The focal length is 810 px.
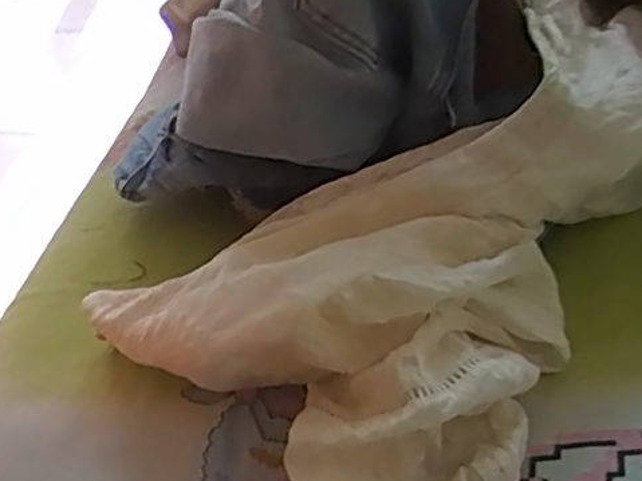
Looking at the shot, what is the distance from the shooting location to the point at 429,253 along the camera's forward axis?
469 mm

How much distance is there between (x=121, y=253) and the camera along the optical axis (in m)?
0.589

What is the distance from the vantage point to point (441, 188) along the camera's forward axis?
1.632ft

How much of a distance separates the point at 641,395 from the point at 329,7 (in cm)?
29.1

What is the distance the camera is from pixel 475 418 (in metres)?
0.466

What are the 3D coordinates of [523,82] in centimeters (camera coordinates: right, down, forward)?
(12.2, -9.5, 50.2)

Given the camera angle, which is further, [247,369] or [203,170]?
[203,170]

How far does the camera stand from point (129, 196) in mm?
587

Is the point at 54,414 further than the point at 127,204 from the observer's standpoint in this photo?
No

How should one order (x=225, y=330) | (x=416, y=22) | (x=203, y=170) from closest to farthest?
(x=225, y=330) → (x=416, y=22) → (x=203, y=170)

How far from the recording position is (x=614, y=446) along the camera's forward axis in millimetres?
459

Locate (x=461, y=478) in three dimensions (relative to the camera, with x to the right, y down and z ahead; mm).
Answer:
(73, 124, 422)

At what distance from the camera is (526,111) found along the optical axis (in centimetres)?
49.9

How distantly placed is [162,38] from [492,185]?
77.23 inches

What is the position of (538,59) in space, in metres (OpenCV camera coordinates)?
(0.130, -0.108, 0.500)

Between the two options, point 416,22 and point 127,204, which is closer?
point 416,22

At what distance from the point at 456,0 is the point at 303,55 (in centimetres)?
10.1

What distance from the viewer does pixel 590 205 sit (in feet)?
1.842

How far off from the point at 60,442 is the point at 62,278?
14.4 centimetres

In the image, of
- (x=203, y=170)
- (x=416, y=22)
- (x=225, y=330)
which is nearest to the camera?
(x=225, y=330)

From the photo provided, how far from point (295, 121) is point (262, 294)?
4.62 inches

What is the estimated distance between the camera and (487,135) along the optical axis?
1.628ft
